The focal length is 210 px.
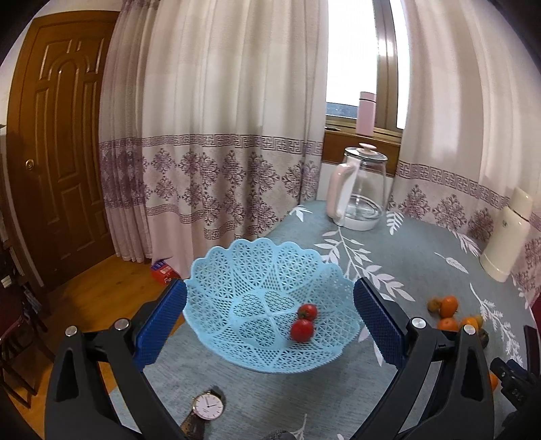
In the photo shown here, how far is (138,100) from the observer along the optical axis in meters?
0.928

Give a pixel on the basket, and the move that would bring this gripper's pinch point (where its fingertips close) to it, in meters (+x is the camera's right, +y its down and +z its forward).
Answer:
[237, 271], offset (-0.047, 0.039, 0.172)

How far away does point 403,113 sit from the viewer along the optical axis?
1.980 ft

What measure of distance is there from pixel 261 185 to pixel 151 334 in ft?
2.381

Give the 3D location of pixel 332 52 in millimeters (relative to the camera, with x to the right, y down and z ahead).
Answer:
(272, -716, 636)

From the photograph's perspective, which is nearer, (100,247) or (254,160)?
(254,160)

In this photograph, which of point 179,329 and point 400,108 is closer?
point 179,329

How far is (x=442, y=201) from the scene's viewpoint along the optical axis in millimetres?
521

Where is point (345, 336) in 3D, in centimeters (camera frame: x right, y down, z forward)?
(8.6, 12.8, 19.7)

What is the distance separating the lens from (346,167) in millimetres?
419

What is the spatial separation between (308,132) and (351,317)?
1.967ft

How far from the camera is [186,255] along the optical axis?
1119 mm

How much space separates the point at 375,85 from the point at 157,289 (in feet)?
5.254

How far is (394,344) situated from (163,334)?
3.94 inches

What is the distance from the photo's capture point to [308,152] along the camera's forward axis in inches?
26.68

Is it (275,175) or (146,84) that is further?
(146,84)

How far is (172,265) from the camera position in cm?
124.7

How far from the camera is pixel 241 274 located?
304 mm
